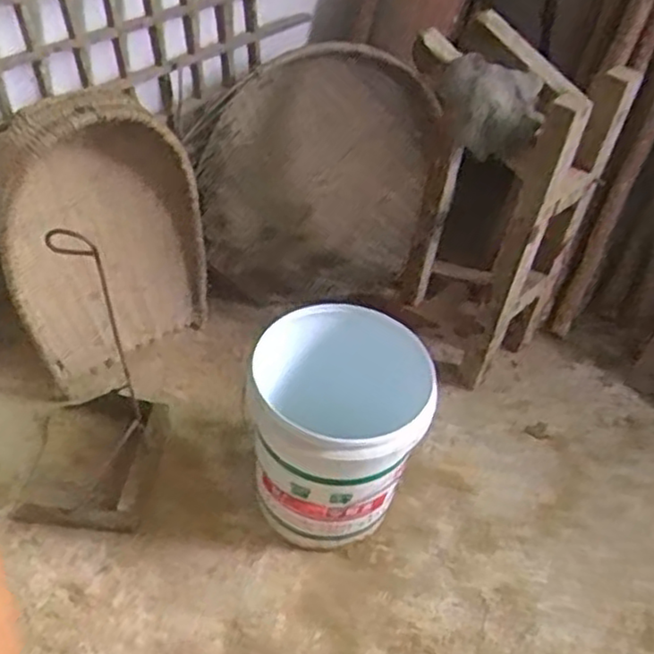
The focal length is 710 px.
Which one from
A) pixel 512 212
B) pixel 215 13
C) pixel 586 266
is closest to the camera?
pixel 512 212

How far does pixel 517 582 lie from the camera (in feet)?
4.308

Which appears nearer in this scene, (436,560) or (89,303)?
(436,560)

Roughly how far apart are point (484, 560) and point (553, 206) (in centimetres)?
67.6

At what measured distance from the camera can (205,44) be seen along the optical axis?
5.147 ft

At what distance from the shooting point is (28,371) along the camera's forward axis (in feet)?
4.902

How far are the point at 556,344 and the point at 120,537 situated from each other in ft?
3.835

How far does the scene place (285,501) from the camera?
121.2cm

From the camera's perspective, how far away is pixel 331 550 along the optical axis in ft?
4.274

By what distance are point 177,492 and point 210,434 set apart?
15.9 centimetres

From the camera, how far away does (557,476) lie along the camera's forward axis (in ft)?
4.954

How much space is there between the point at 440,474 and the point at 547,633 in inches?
14.27

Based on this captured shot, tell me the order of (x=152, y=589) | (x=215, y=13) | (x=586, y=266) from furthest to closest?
(x=586, y=266), (x=215, y=13), (x=152, y=589)

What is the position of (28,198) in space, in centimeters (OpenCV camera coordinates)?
(-59.8, -25.8, 141.4)

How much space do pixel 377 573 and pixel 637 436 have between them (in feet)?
2.399

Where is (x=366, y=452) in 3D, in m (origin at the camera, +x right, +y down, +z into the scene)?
(0.058, 0.187, 1.062)

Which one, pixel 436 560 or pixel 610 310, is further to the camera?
pixel 610 310

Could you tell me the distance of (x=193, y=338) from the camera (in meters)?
1.673

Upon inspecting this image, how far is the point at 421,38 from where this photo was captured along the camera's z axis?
1.346 meters

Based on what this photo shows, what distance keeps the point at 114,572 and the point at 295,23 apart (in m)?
1.390

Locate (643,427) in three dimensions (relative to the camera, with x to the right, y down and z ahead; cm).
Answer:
(72.3, 22.9, 165.0)

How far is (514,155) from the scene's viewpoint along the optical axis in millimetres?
1251
